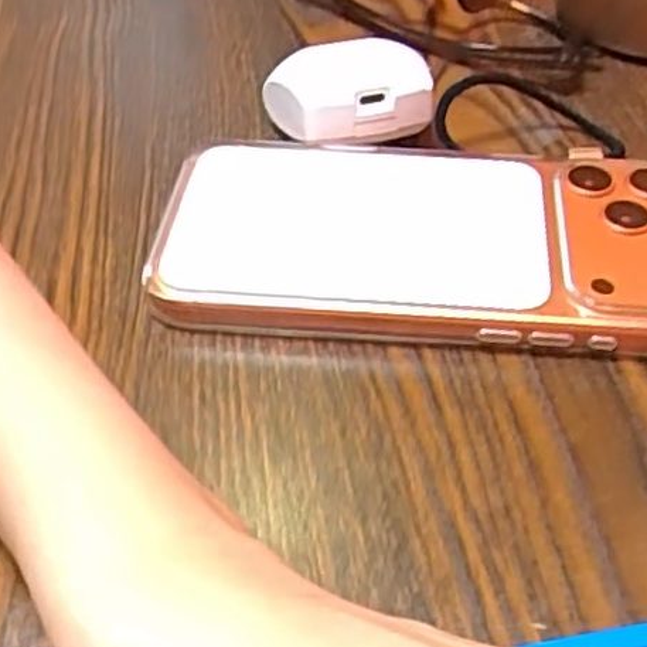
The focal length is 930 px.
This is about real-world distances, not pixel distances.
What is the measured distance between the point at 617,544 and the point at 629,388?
50mm

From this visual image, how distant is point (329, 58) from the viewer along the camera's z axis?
332mm

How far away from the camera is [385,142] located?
0.318 meters

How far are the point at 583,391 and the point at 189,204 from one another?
0.140 meters

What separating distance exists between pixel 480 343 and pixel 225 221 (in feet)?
0.327

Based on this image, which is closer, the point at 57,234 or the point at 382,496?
the point at 382,496

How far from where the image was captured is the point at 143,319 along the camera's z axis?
0.272 metres

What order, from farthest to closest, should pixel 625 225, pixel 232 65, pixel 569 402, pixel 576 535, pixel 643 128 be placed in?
pixel 232 65
pixel 643 128
pixel 625 225
pixel 569 402
pixel 576 535

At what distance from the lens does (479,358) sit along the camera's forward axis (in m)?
0.260

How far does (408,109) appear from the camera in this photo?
0.316 meters

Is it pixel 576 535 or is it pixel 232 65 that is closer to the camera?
pixel 576 535

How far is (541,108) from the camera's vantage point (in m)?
0.340

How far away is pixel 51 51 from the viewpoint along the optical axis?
0.384 meters

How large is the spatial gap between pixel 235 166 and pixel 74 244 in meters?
0.058

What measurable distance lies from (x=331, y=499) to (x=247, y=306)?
0.210 feet

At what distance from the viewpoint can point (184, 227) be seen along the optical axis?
0.308 m

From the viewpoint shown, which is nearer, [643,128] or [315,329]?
[315,329]

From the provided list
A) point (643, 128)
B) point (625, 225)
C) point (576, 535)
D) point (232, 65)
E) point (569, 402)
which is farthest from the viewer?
point (232, 65)

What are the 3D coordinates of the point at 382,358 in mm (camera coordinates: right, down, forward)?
(17, 10, 264)

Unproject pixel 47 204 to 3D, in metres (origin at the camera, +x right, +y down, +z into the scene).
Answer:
(-0.090, -0.039, 0.311)

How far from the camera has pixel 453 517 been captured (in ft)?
0.723

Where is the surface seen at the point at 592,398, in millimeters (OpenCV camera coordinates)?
(72, 20, 247)

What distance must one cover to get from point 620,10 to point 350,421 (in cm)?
24.1
